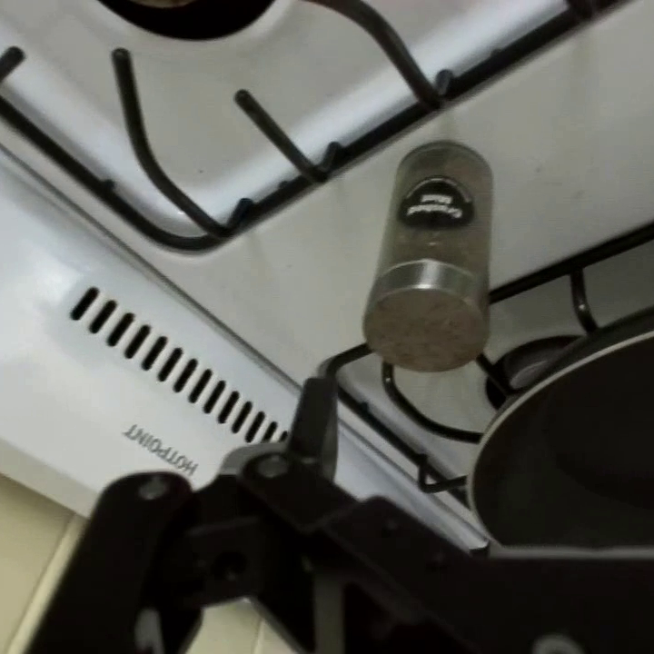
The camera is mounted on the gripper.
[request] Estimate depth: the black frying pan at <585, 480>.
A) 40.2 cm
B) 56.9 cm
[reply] A
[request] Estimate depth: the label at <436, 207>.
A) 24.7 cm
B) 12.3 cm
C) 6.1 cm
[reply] A
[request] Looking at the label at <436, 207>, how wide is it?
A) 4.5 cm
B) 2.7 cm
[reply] B
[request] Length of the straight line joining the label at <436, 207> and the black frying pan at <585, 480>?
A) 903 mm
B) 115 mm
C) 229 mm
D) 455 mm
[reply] C
